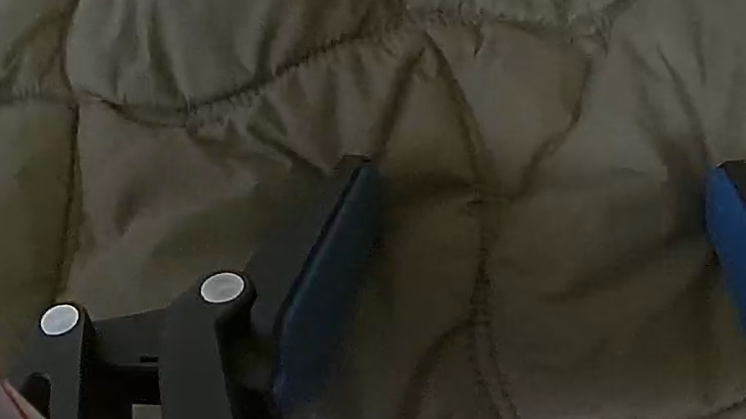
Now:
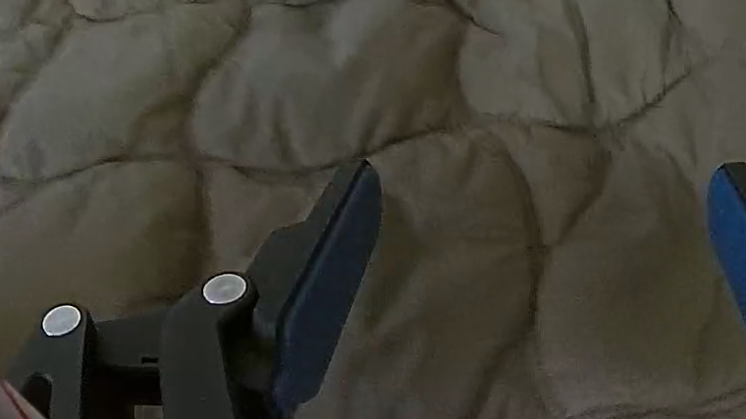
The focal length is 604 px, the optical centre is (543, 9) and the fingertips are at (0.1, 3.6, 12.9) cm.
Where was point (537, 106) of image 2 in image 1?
out of view
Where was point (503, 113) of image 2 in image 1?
[443, 5]
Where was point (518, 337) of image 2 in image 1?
[462, 324]
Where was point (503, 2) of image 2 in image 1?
out of view
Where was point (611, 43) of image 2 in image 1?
out of view
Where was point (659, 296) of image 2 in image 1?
[659, 269]
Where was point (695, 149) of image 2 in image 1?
[703, 51]
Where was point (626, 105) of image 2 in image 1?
out of view
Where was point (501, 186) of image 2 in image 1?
[440, 116]
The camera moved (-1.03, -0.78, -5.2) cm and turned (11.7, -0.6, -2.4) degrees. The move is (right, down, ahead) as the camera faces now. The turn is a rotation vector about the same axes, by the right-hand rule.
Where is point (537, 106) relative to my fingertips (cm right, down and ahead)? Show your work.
Match in image 1: out of view, so can't triangulate
Depth by eye ≈ 19.6 cm
Right of the camera = (x − centre x) × depth ÷ focal length = (537 − 543) × 19.6 ÷ 604 = -0.2 cm
Down from the camera = (y − centre y) × depth ÷ focal length = (106 − 9) × 19.6 ÷ 604 = 3.1 cm
From the fingertips = (right, down, depth) − fingertips = (-0.2, 3.1, 19.6) − (0.1, 3.6, 12.9) = (-0.3, -0.5, 6.7) cm
Is that point where the fingertips would close? no
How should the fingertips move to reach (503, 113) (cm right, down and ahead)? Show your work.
Match in image 1: (443, 5)
Lens distortion: small
Corrected for the turn = (443, 5) rotated by (-11.7, 0.6, 2.4) degrees = (445, 126)
Shift in x = 445 − 503 = -58 px
Pixels from centre = 445 − 543 = -98 px
Depth = (focal length × move right − pixels from centre × move ahead) ÷ shift = (604 × (-1.03) − (-98) × (-5.2)) ÷ (-58) = (-622.12 − 509.6) ÷ (-58) = -1131.72 ÷ (-58) = 19.5 cm
Right of the camera = (x − centre x) × depth ÷ focal length = (503 − 543) × 19.5 ÷ 604 = -1.3 cm
Down from the camera = (y − centre y) × depth ÷ focal length = (113 − 9) × 19.5 ÷ 604 = 3.4 cm
From the fingertips = (right, down, depth) − fingertips = (-1.3, 3.4, 19.5) − (0.1, 3.6, 12.9) = (-1.4, -0.2, 6.6) cm
Is that point where the fingertips would close? no
